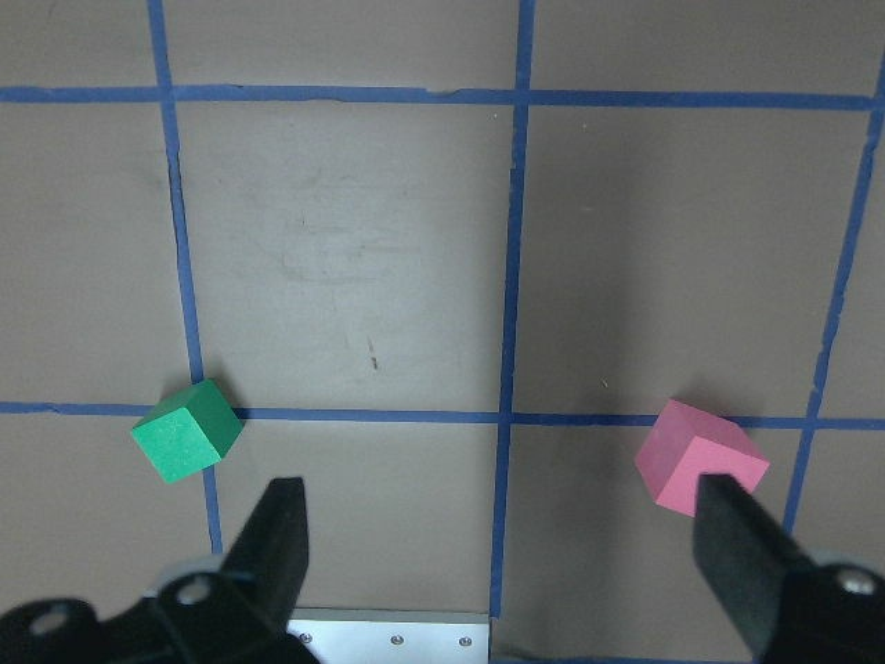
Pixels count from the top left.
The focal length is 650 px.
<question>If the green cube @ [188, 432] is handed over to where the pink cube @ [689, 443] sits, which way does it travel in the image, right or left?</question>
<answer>Right</answer>
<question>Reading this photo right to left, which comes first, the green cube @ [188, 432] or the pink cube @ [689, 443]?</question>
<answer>The pink cube</answer>
